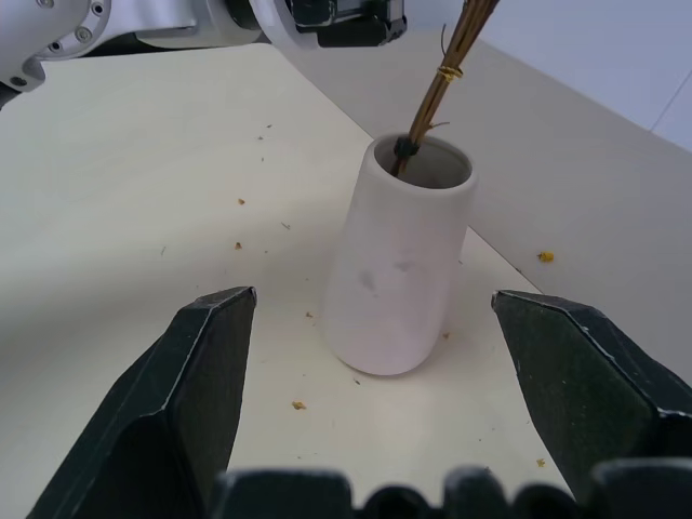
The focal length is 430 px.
**Let me know the depth of the surface at column 396, row 276.**
Maybe 22.1 cm.

**Tell me: the surface at column 567, row 425 or the surface at column 674, row 123, which is nearer the camera?**
Looks like the surface at column 567, row 425.

**Tell me the distance from the viewpoint to the surface at column 128, row 415.**
5.8 cm.

